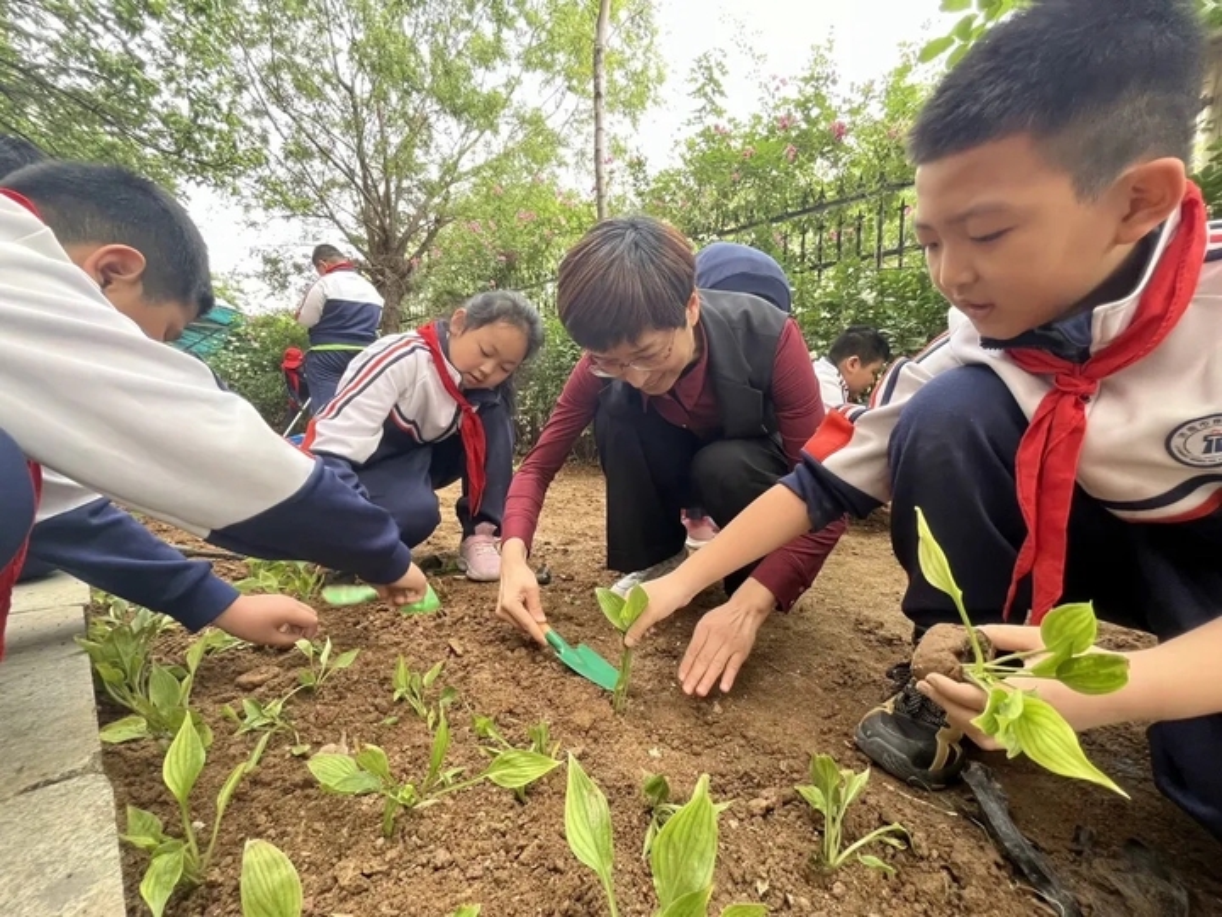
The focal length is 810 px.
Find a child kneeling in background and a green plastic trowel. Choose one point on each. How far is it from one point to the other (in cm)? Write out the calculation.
Child kneeling in background: pixel (435, 423), depth ≈ 170.9 cm
Green plastic trowel: pixel (372, 596), depth ≈ 144.3 cm
Difference in the image plane ≈ 32.4 cm
Depth difference = 170.9 - 144.3 = 26.6 cm
Total distance = sqrt(difference in the image plane^2 + depth difference^2) = sqrt(32.4^2 + 26.6^2) = 41.9 cm
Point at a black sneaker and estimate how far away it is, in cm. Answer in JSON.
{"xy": [912, 736], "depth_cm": 99.3}
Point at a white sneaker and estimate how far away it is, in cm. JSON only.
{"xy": [647, 574], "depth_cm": 163.4}
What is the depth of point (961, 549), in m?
0.99
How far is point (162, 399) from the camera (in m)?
0.82
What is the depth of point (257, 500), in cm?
87.6
